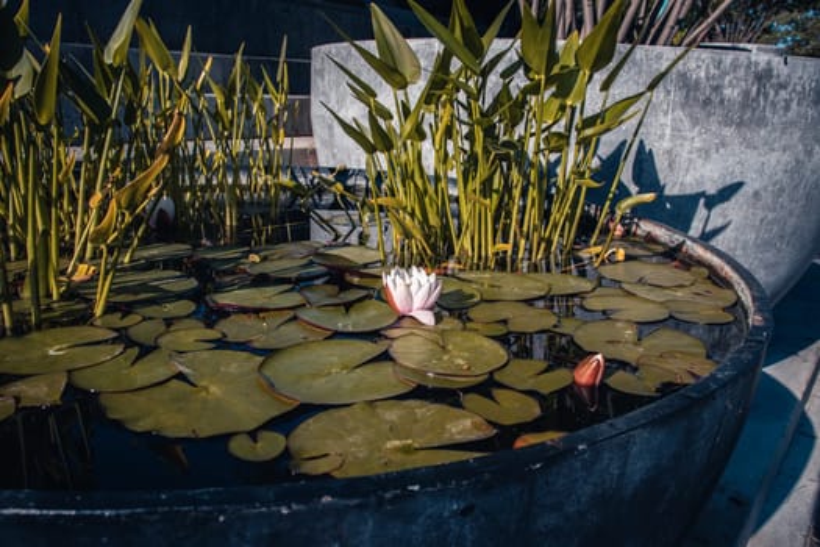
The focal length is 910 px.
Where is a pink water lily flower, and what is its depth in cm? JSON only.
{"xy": [413, 293], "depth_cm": 130.4}
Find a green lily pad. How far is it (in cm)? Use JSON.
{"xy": [383, 438], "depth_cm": 105.5}
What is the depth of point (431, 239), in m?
1.596
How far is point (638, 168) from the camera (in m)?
1.859
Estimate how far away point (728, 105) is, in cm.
180.9
